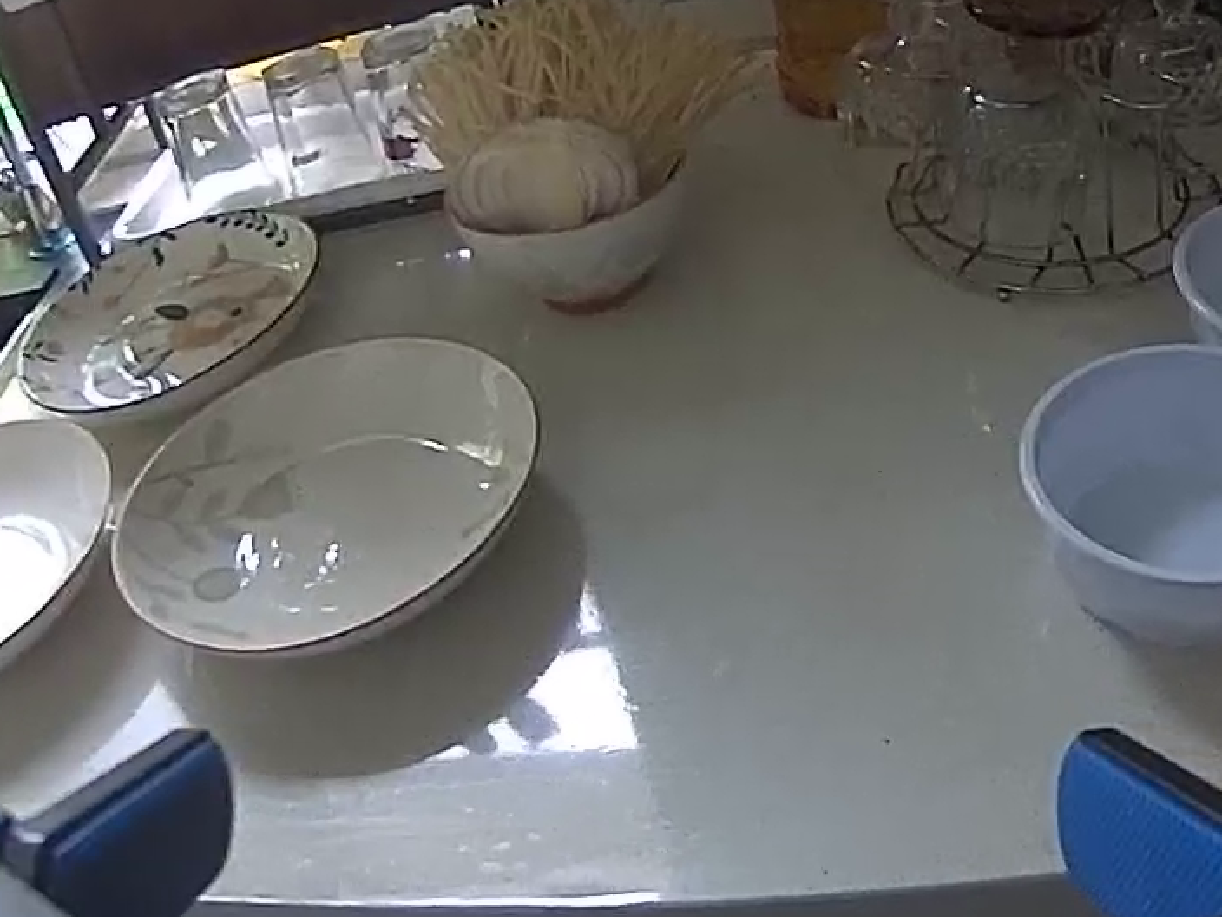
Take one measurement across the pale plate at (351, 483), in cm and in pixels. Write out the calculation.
Physical span ≈ 18.3 cm
Edges: (124, 595), (531, 404)
Apparent span = sqrt((531 - 124)^2 + (595 - 404)^2) = 450 px
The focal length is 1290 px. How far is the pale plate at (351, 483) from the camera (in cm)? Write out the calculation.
Distance from the camera = focal length * physical span / apparent span = 1290 * 18.3 / 450 = 52.5 cm
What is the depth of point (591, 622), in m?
0.47
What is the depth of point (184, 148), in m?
0.78
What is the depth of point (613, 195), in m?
0.56
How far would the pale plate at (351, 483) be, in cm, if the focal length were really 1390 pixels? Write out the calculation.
Distance from the camera = focal length * physical span / apparent span = 1390 * 18.3 / 450 = 56.5 cm
